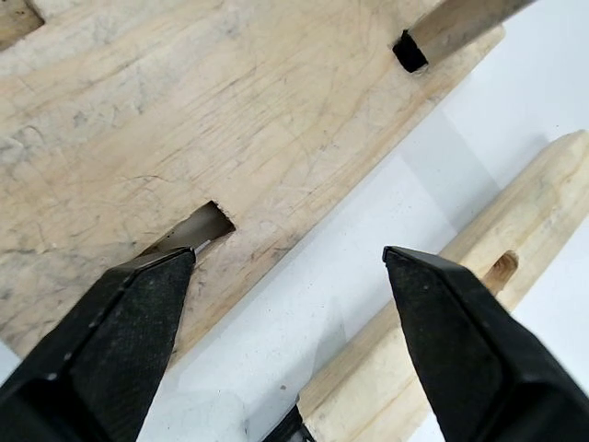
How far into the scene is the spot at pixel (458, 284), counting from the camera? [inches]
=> Roughly 2.6 in from the viewpoint.
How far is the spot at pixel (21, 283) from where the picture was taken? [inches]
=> That's 3.1 in.
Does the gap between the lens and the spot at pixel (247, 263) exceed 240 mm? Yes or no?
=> No
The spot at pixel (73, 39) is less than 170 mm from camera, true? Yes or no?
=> Yes
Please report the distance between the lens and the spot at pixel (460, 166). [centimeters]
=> Somewhere near 15.1 cm.
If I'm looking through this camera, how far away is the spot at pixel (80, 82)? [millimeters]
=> The spot at pixel (80, 82) sits about 89 mm away.
